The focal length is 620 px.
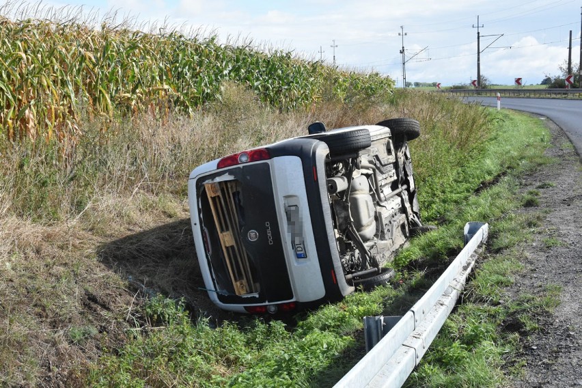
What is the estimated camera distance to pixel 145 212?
769cm

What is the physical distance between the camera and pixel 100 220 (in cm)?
695

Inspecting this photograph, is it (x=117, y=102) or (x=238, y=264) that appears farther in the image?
(x=117, y=102)

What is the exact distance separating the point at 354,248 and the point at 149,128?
3.95 m

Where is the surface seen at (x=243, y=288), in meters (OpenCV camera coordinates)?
(-0.46, 0.92, 6.07)

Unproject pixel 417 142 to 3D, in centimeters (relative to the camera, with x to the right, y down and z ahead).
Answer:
(267, -109, 1323)

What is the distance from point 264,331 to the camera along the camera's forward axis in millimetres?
5836

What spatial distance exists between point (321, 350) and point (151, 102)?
19.9 feet

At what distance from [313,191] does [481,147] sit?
1118 cm

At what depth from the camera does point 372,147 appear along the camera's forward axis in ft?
24.7

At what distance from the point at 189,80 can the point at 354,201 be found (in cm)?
549

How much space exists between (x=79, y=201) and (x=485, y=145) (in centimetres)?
1185

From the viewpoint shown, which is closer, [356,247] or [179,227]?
[356,247]

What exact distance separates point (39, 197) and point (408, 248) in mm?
4367

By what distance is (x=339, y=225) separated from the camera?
6.32 m

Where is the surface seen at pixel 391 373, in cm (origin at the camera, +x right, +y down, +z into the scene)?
(57, 102, 356)

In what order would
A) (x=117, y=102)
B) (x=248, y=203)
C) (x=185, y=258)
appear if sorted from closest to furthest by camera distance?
(x=248, y=203)
(x=185, y=258)
(x=117, y=102)

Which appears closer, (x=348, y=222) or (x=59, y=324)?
(x=59, y=324)

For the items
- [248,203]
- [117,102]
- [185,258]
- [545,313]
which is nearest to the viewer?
[545,313]

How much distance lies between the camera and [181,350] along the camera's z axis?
5234 millimetres

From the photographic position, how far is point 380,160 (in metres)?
7.69

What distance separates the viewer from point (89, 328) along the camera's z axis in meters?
5.32

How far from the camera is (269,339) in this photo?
5750mm
